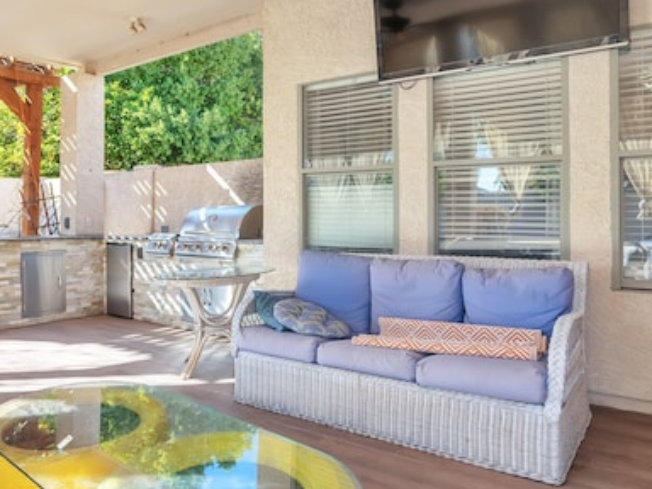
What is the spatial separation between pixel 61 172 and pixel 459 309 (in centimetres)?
548

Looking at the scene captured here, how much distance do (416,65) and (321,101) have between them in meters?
0.95

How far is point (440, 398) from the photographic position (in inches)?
107

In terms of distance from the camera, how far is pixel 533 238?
3.68 meters

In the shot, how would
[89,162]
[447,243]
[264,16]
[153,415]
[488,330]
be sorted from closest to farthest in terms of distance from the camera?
[153,415] < [488,330] < [447,243] < [264,16] < [89,162]

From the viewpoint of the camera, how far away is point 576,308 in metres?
3.13

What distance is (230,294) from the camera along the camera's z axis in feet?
16.7

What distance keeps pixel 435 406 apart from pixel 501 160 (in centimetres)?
181

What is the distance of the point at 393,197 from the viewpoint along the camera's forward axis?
420 centimetres

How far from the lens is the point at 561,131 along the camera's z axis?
356 centimetres

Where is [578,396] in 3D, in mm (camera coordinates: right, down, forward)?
(1250, 754, 2889)

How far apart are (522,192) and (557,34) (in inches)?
38.9

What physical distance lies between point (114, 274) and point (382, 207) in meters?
3.62

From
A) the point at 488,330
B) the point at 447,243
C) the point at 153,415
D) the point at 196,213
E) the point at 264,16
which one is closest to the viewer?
the point at 153,415

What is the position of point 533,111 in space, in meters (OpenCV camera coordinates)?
(1.35, -0.87, 3.67)

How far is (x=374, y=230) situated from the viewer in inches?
171

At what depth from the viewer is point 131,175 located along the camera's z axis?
685cm

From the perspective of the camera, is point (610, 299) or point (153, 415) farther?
point (610, 299)

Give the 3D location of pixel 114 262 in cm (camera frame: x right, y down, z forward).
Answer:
(-249, 21, 630)

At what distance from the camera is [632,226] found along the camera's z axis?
11.1ft

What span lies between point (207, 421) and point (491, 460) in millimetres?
1347

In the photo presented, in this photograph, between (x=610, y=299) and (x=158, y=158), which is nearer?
(x=610, y=299)
